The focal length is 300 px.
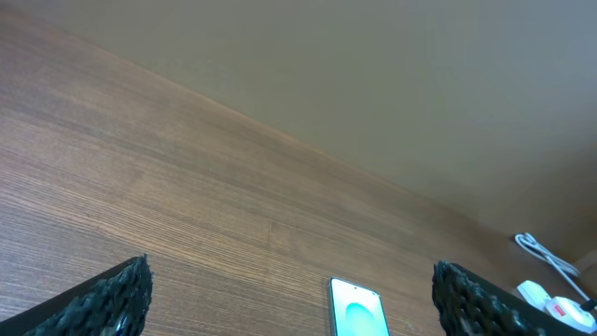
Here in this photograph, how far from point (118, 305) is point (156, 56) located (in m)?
0.56

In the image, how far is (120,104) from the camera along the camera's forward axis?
0.43m

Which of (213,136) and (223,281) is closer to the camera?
(223,281)

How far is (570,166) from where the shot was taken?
70.1 cm

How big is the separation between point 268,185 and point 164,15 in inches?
13.60

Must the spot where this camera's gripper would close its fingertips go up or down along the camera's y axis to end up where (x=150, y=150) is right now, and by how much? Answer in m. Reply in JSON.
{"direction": "up", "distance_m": 0.057}

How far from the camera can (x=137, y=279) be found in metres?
0.09

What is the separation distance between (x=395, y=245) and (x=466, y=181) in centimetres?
34.0

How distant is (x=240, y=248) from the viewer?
32.7 cm

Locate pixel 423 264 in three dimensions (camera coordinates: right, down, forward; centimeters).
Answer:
(19.9, 15.4, 48.6)

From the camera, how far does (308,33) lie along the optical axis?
21.02 inches

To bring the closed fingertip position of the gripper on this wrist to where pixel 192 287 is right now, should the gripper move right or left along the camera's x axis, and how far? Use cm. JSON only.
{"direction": "left", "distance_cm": 9.3}

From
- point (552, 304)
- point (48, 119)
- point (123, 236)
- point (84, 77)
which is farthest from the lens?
point (552, 304)

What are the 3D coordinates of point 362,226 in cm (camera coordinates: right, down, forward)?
(10.1, 9.2, 48.5)

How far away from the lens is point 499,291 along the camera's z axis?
0.07 metres

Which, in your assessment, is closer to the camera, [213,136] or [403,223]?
[213,136]

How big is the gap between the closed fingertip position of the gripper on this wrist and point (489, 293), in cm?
5.2

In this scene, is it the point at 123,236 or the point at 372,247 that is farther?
the point at 372,247

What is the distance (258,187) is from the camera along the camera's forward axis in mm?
433

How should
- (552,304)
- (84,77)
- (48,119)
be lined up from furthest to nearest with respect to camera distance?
1. (552,304)
2. (84,77)
3. (48,119)

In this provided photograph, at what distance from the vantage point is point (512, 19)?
0.54m

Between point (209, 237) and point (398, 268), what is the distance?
11.05 inches

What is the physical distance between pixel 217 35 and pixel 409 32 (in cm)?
34.1

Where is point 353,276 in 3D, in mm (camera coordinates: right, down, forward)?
(68, 135, 380)

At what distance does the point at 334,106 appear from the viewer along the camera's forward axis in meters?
0.61

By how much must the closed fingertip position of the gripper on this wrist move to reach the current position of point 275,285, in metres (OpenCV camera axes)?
(-0.023, 0.086, 0.216)

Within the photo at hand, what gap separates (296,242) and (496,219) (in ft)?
2.15
